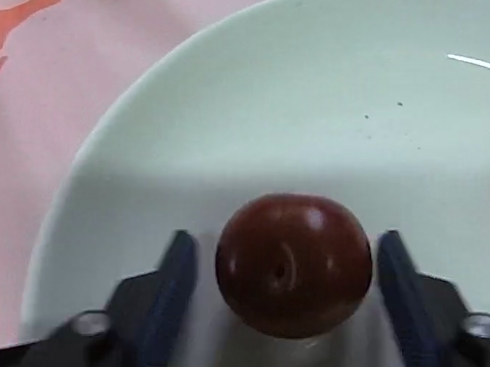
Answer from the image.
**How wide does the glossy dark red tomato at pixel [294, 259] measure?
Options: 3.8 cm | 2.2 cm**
3.8 cm

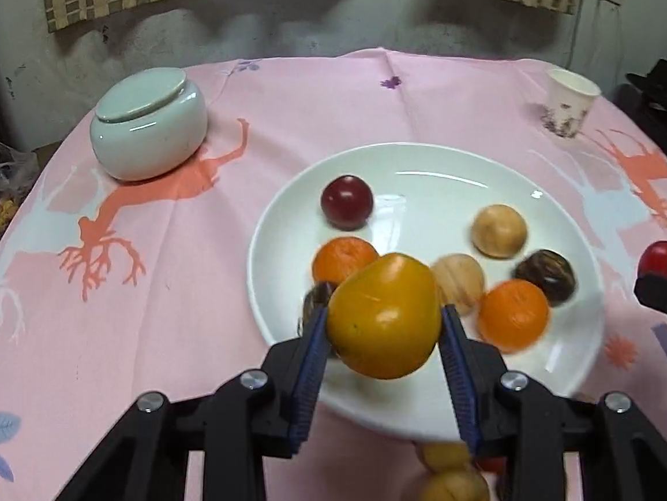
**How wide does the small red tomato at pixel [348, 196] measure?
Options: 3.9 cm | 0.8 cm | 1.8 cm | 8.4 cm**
3.9 cm

